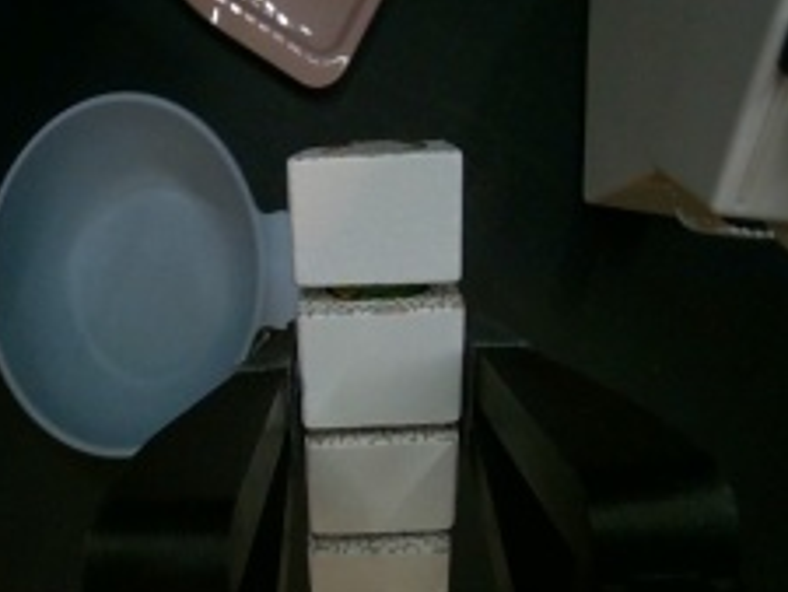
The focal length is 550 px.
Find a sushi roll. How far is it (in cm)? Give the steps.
Pixel: (379, 250)
Edges: (293, 219), (461, 211)
Size in the image = √((461 - 293)² + (219 - 211)²) = 168 px
Actual size ≈ 3.3 cm
Depth = focal length · actual size / size in the image = 550 · 3.3 / 168 = 10.8 cm
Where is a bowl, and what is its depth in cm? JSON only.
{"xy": [127, 274], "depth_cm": 27.8}
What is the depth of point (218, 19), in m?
0.29
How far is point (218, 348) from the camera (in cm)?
26.9
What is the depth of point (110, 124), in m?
0.25
